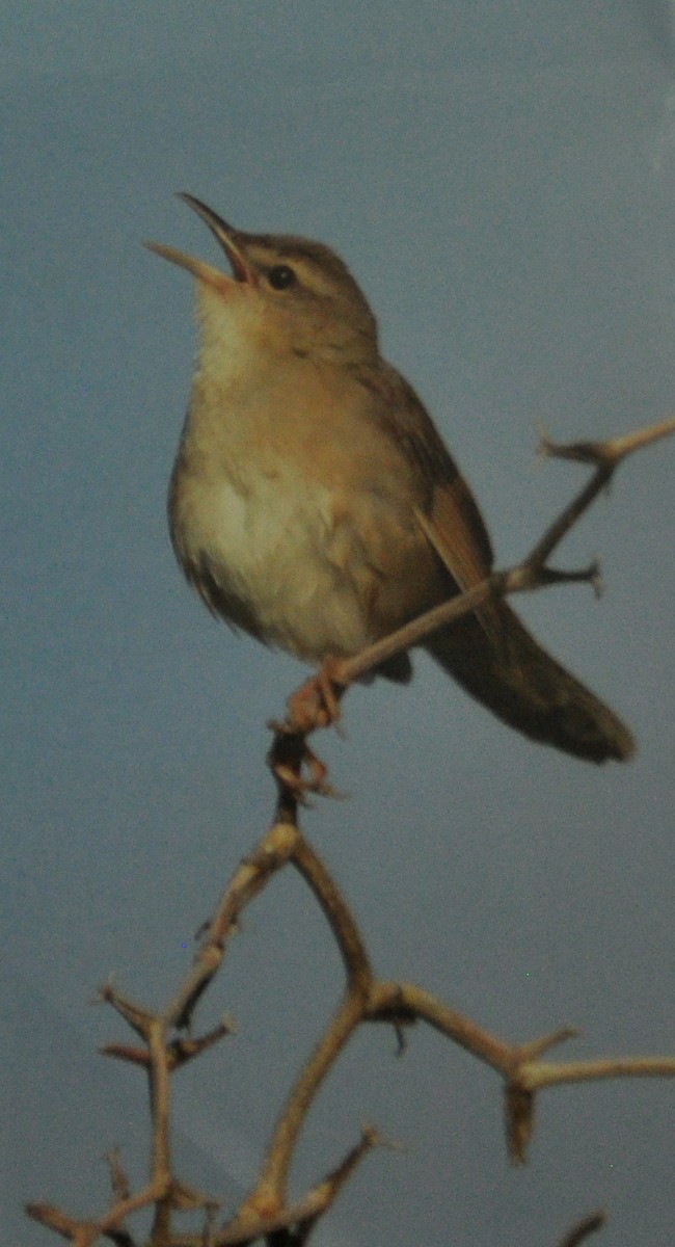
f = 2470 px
the bird at 342,493 est. width (cm) ... 5.5
camera-to-bird at 342,493 distance (cm) ... 47.1
